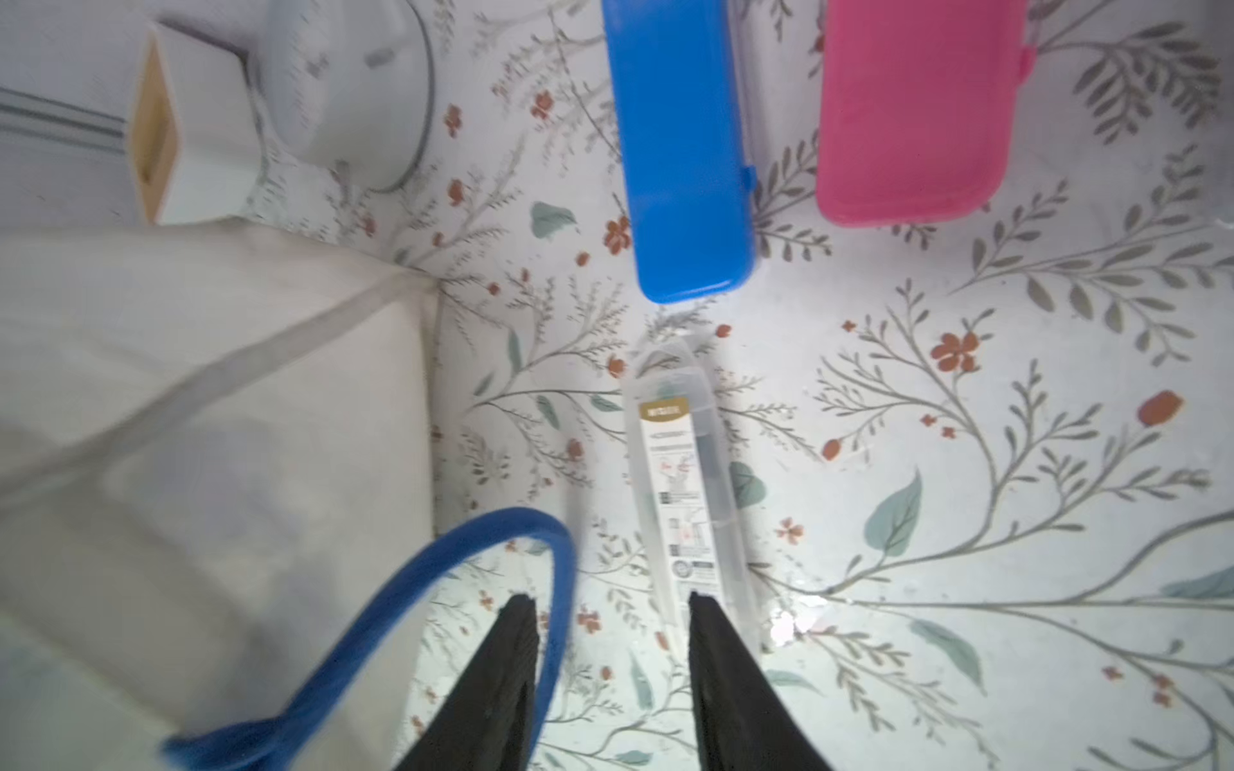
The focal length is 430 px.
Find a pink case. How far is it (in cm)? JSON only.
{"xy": [921, 112], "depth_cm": 13.3}
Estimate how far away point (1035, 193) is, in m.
0.131
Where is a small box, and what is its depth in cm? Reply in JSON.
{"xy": [187, 127], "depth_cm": 38.0}
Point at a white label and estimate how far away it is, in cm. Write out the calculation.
Position in the image: (681, 482)
Edge pixels: (656, 518), (708, 508)
Span in pixels = √((708 - 656)² + (518 - 508)²) = 53 px
Actual span ≈ 2.4 cm
Distance from the camera = focal length · actual span / span in pixels = 430 · 2.4 / 53 = 19.5 cm
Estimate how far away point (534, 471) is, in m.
0.265
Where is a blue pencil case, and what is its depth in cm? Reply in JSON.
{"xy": [687, 148], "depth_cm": 17.5}
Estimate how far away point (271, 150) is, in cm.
42.3
